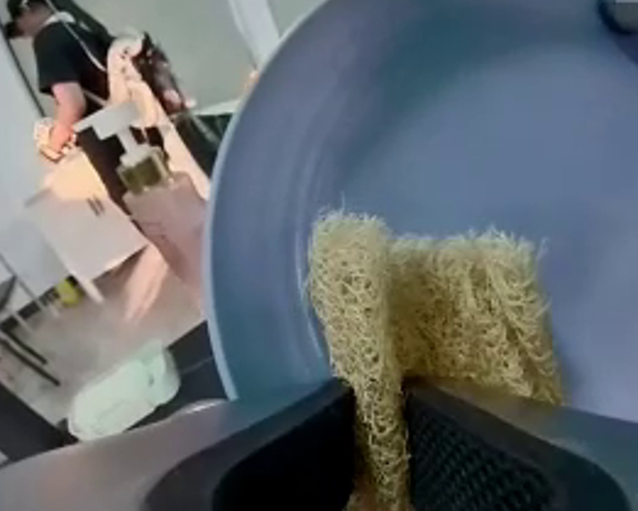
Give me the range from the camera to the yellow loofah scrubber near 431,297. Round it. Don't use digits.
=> nine centimetres
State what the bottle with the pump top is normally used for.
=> It is normally used to dispense a liquid such as soap by pressing the pump.
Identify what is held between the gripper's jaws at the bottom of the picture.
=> It is a pale yellow, fibrous scrubber that looks like loofah.
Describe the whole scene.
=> A gripper with black textured pads is close to the camera, in front of a large, round blue-grey dish or pan. Behind it, the tilted view shows a room with a person in dark clothes and a cap, a white cabinet and various items on a dark surface.
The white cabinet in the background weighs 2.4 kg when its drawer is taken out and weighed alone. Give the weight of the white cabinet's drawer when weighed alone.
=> 2.4 kg
